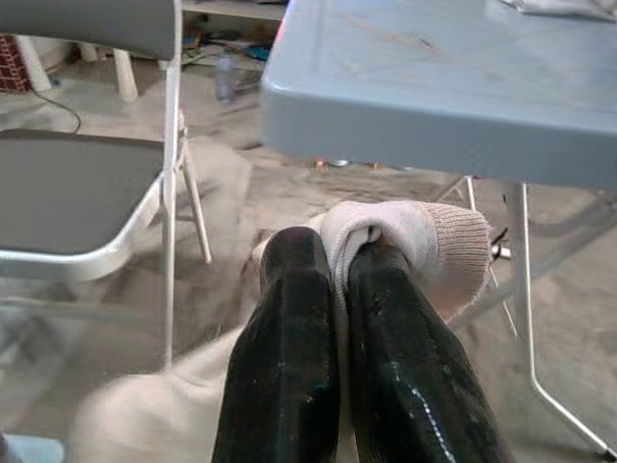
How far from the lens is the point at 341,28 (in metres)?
0.35

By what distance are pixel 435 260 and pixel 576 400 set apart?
41.57 inches

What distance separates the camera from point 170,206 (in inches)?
28.31

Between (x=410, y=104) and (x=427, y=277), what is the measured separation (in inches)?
7.36

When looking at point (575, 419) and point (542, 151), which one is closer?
point (542, 151)

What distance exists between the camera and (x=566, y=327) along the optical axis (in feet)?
3.47

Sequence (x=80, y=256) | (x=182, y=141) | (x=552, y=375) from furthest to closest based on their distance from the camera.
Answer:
1. (x=552, y=375)
2. (x=182, y=141)
3. (x=80, y=256)

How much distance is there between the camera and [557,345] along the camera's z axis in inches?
39.90

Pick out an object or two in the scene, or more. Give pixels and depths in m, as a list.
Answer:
- cloth (440,243): 0.096 m

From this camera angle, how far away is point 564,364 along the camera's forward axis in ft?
3.19

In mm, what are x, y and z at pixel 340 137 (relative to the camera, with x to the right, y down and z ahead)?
(21, -62, 272)

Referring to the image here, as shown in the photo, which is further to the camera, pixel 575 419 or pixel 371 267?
pixel 575 419

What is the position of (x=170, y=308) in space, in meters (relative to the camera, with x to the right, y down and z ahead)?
(-0.256, 0.144, 0.755)

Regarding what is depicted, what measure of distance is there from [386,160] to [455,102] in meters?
0.06

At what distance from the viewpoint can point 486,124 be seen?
0.857 feet

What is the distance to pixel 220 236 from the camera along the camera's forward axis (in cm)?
116.7

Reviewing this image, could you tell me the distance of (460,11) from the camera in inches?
17.36

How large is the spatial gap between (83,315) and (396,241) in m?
1.02
